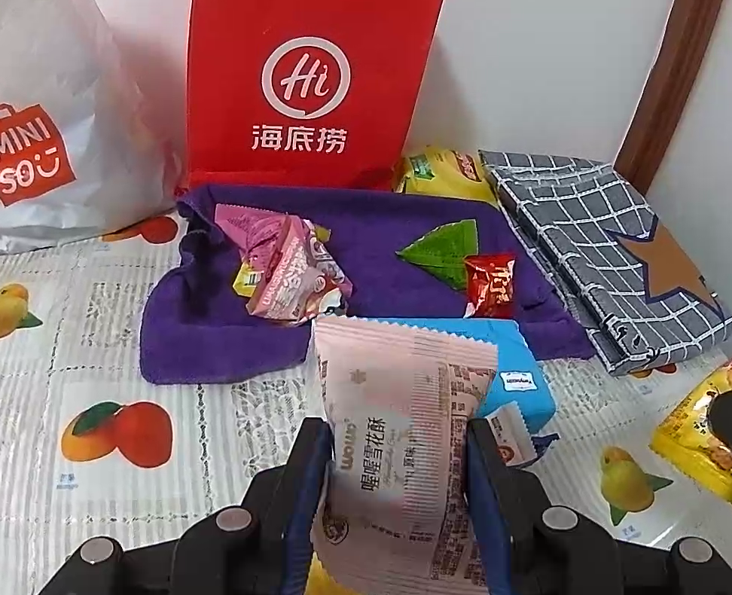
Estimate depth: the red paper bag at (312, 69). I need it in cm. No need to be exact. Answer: About 40 cm
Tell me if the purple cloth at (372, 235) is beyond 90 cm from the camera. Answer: No
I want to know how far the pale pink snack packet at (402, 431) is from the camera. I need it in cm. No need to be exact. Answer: About 11 cm
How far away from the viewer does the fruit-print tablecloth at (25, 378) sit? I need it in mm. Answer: About 281 mm
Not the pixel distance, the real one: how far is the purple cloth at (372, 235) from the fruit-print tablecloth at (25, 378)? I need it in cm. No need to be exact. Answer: About 36 cm
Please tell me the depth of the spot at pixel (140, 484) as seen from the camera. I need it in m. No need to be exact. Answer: About 0.25 m
